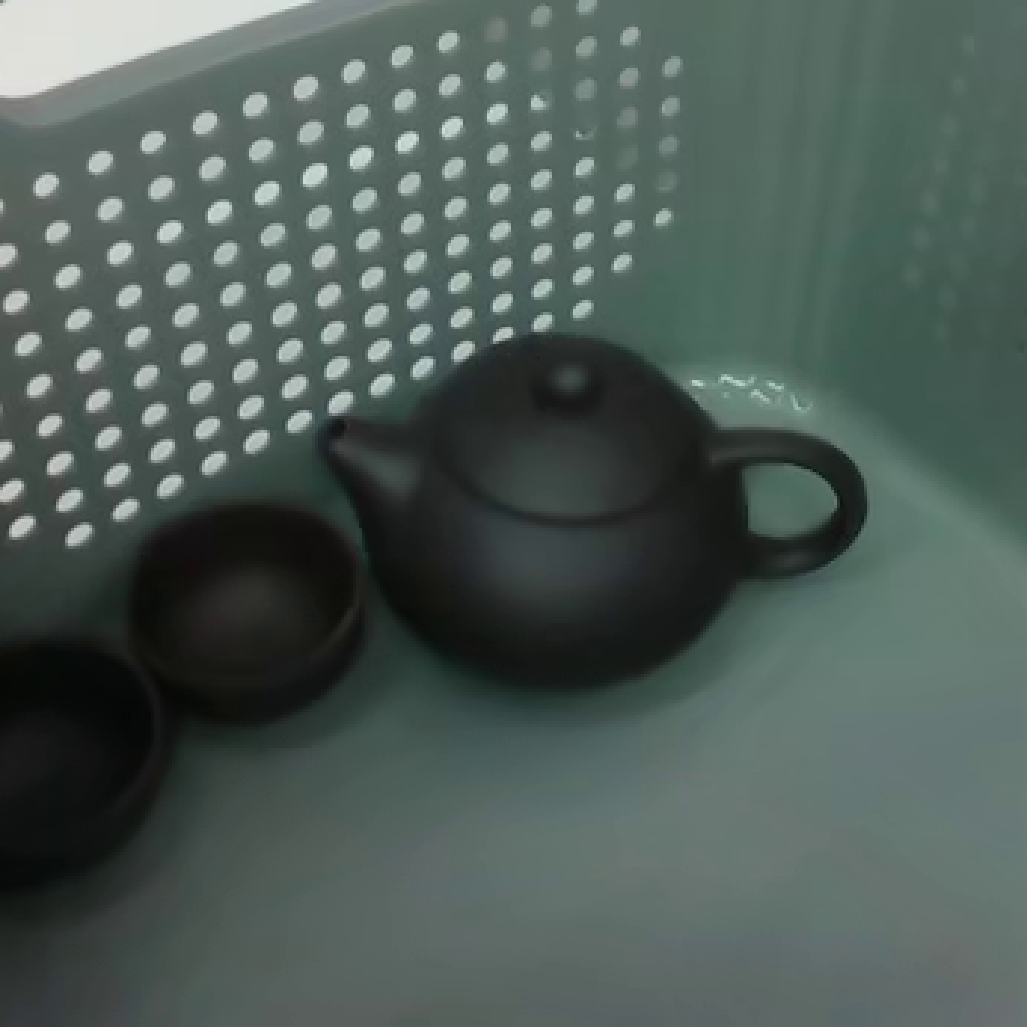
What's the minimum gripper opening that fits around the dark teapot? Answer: 0.075m
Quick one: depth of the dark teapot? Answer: 0.332m
